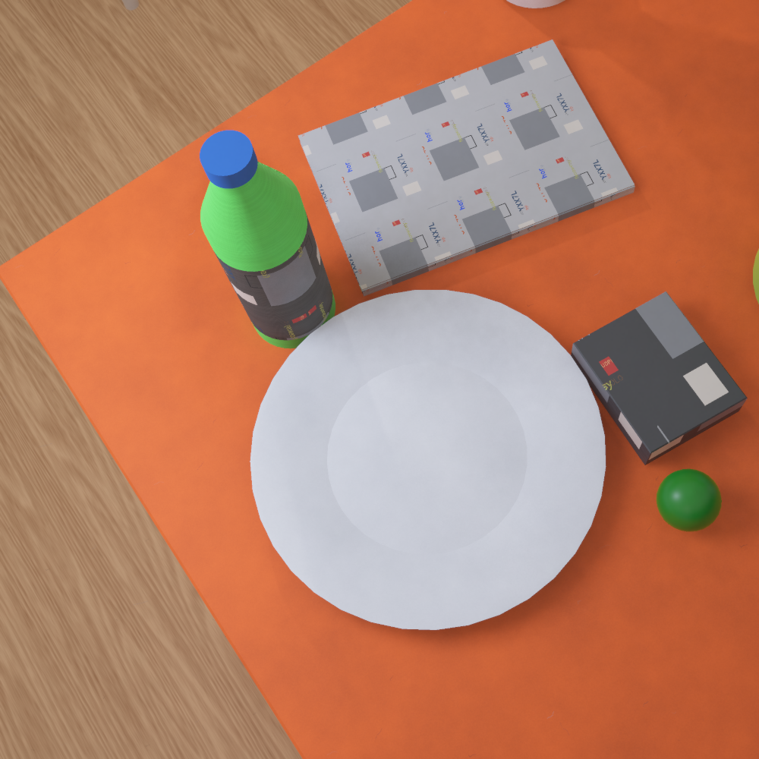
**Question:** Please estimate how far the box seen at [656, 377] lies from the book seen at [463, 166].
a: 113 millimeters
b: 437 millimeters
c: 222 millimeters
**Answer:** c

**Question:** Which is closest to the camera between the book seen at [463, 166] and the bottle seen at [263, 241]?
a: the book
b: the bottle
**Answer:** b

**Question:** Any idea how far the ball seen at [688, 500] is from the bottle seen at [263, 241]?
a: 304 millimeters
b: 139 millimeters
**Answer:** a

